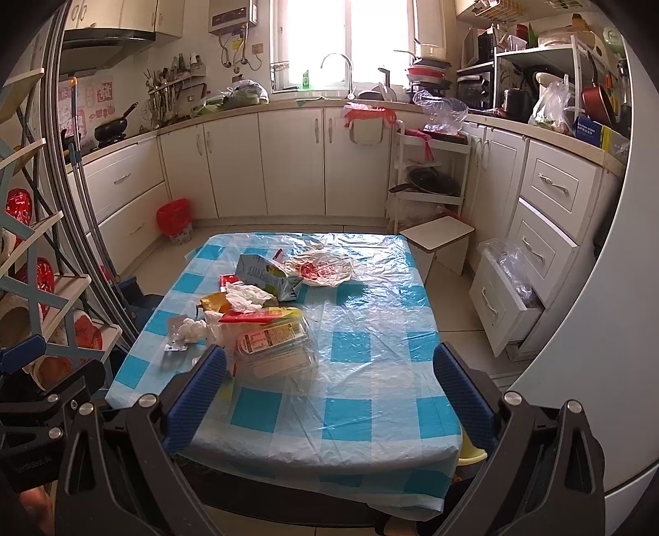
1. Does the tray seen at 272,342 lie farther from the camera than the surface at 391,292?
no
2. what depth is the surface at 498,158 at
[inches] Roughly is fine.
30 inches
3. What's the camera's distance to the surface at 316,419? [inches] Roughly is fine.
10 inches
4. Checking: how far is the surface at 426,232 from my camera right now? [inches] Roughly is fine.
39 inches
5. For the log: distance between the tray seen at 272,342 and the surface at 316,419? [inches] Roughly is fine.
4 inches
